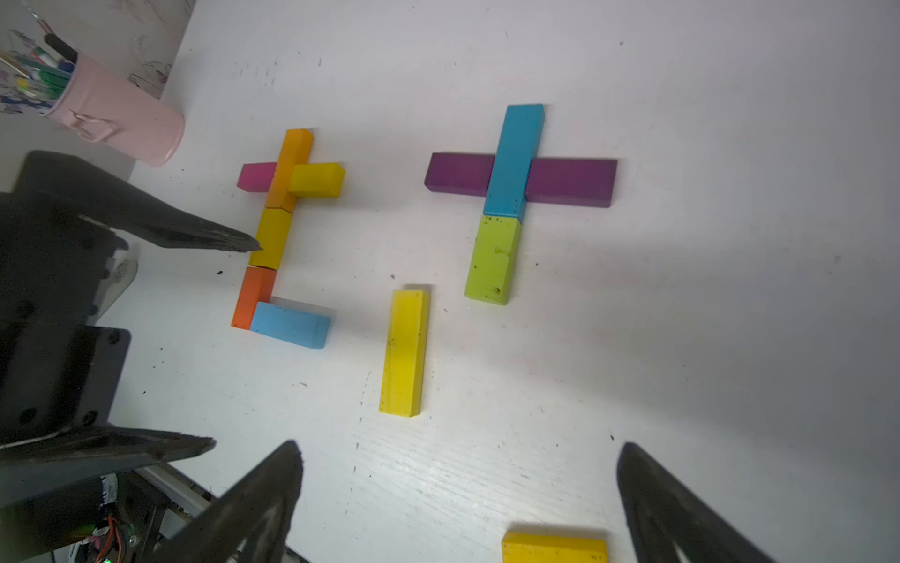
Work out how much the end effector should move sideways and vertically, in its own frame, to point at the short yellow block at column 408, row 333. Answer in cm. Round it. The gripper should go 4 cm left and 6 cm down.
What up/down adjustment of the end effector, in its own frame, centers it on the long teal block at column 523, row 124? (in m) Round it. The up/down offset of the long teal block at column 523, row 124 from the tool axis, in the gripper frame, is 0.08 m up.
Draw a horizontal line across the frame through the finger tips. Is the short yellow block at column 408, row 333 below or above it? In the frame, the short yellow block at column 408, row 333 is above the finger tips.
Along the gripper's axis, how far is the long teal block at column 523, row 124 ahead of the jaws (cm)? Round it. 22 cm forward.
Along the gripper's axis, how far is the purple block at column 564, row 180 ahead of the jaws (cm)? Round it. 18 cm forward.
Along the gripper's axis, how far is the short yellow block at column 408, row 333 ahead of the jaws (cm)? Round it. 14 cm forward.
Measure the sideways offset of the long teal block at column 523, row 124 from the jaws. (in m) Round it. Best guess: 0.06 m right.
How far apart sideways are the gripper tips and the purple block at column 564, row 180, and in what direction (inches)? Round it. For the purple block at column 564, row 180: 3 in right.
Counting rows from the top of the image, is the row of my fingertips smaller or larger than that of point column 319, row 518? The row number is smaller for the fingertips.
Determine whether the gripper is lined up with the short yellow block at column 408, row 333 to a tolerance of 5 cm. no
